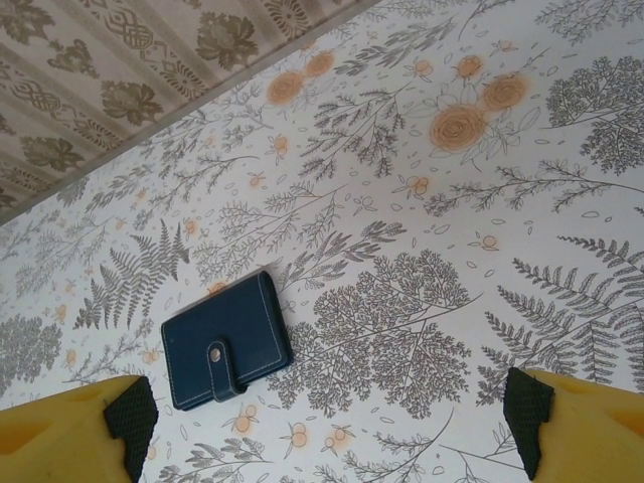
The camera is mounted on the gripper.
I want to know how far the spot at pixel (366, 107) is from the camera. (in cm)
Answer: Somewhere near 33.6cm.
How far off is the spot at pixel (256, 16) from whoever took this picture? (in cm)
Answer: Depth: 40.3cm.
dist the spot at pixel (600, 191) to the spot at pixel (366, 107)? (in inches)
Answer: Straight line: 7.3in.
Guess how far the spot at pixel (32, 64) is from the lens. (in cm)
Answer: 40.0cm or so.
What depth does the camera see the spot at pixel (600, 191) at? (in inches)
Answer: It's about 9.3in away.
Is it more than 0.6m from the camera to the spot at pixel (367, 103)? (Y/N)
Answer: N
